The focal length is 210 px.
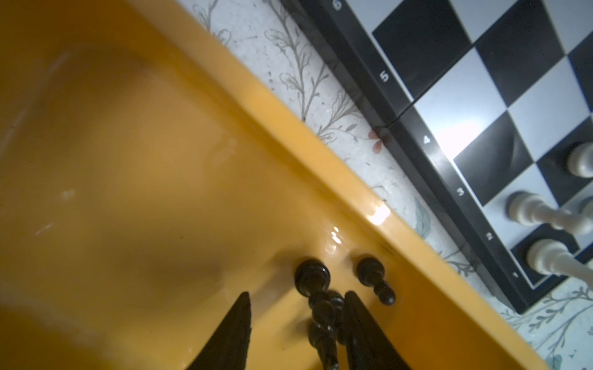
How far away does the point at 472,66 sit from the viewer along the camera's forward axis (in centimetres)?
9.0

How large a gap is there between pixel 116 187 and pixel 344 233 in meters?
0.115

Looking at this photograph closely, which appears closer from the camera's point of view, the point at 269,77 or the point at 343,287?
the point at 269,77

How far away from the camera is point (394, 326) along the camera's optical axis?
130 mm

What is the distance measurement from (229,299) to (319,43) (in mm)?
131

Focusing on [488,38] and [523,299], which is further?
[523,299]

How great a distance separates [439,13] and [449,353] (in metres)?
0.144

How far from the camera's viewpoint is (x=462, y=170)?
100mm

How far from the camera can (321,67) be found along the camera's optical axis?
0.099 m

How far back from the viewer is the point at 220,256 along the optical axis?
0.111m

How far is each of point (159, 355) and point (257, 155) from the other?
124 millimetres

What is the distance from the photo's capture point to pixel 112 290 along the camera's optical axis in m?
0.109

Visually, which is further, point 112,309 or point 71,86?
point 112,309

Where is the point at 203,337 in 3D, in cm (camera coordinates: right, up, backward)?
(-5.4, -8.3, -12.1)

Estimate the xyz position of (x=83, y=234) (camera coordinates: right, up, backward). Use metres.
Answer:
(-0.104, -0.022, -0.102)

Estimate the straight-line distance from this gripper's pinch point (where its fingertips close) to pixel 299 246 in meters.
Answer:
0.028

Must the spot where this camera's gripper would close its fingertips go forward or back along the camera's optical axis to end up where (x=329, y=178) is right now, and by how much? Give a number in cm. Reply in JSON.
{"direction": "back", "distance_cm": 5.2}

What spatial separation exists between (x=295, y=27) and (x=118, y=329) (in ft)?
0.569

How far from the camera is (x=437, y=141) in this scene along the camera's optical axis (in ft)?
0.315

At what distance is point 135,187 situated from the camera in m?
0.099

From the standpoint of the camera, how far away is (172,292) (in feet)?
0.370

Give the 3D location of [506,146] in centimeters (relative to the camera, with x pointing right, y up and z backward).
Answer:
(10.1, 1.8, -10.0)

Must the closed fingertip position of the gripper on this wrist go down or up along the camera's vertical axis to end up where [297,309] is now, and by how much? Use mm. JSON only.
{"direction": "down", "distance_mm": 18}

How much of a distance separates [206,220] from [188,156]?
0.031 m

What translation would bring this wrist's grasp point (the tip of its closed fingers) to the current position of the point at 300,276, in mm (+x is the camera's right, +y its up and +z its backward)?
(3, 5, -18)
